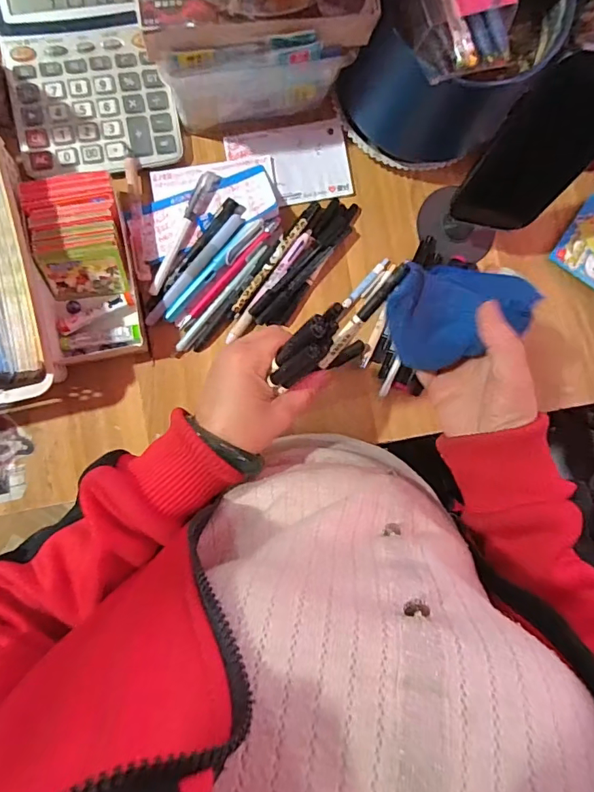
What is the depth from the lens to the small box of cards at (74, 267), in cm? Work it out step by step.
Opposite edges: (63, 175), (105, 357)
True span across the view ≈ 18.3 cm
Apparent span = √((105 − 63)² + (357 − 175)²) = 187 px
Focal length ≈ 480 px
Distance from the camera = focal length × true span ÷ apparent span = 480 × 18.3 ÷ 187 = 47.0 cm
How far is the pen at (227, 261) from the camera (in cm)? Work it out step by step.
Opposite edges: (272, 217), (171, 322)
True span across the view ≈ 14.9 cm
Apparent span = √((272 − 171)² + (322 − 217)²) = 146 px
Distance from the camera = focal length × true span ÷ apparent span = 480 × 14.9 ÷ 146 = 49.0 cm
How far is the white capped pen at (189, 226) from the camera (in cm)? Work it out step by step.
Opposite edges: (213, 172), (152, 296)
True span across the view ≈ 14.0 cm
Apparent span = √((213 − 152)² + (296 − 172)²) = 138 px
Distance from the camera = focal length × true span ÷ apparent span = 480 × 14.0 ÷ 138 = 48.7 cm
